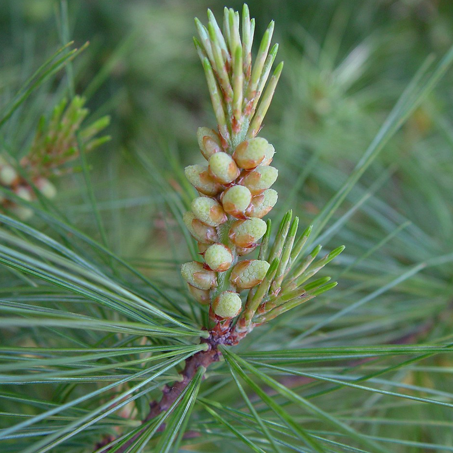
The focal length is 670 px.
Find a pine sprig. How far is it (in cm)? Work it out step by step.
Pixel: (242, 188)
Endpoints: (228, 9), (251, 328)
Span in the image = √((251 - 228)² + (328 - 9)²) = 320 px
Physical span ≈ 6.4 cm
Depth = focal length × physical span / span in the image = 670 × 6.4 / 320 = 13.4 cm
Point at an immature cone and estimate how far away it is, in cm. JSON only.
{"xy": [252, 152], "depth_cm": 12.8}
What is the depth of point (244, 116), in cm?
13.3
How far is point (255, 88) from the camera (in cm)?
13.1
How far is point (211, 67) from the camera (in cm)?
12.9
